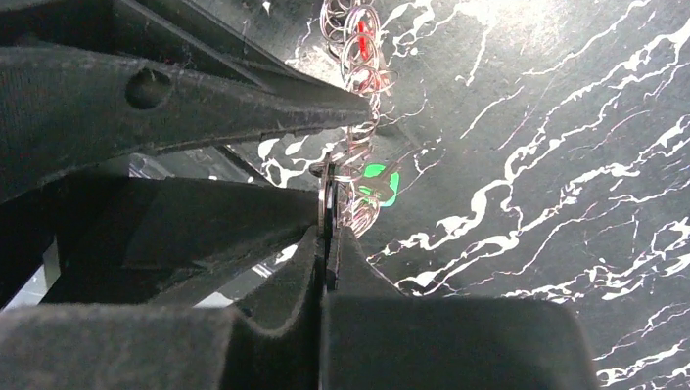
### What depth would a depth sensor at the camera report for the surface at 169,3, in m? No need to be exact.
About 0.13 metres.

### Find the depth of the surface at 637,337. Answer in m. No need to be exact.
Roughly 0.40 metres from the viewpoint.

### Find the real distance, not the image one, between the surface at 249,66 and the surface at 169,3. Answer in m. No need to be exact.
~0.03 metres

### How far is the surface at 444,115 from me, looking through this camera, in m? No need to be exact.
It's about 0.30 metres away.

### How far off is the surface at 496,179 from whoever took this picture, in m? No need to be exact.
The camera is 0.32 metres from the surface at 496,179.

